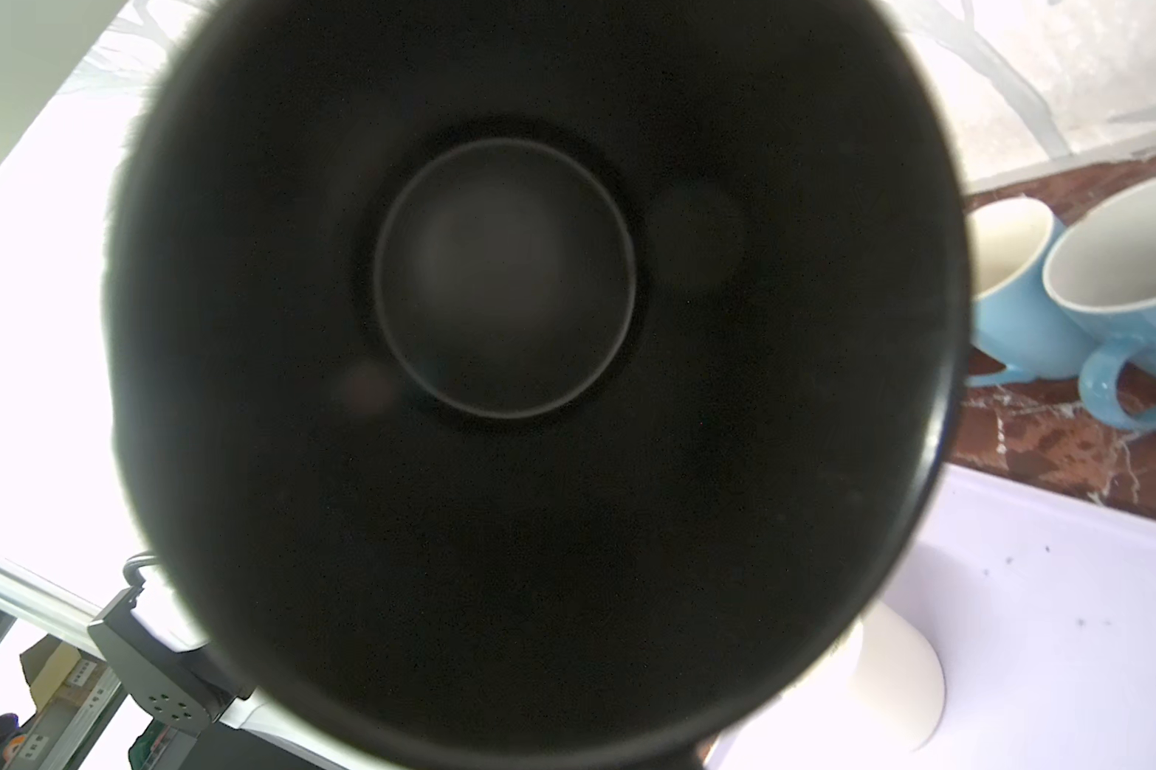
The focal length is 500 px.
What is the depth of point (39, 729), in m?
1.688
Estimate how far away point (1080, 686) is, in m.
0.257
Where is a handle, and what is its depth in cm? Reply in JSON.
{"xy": [1092, 387], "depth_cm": 25.3}
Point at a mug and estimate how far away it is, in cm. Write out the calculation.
Pixel: (1024, 332)
Endpoints: (1030, 197), (1030, 380)
Size in the image = 380 - 197 = 183 px
Real size ≈ 11.8 cm
Distance from the camera = focal length · real size / size in the image = 500 · 11.8 / 183 = 32.2 cm
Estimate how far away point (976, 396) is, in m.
0.394
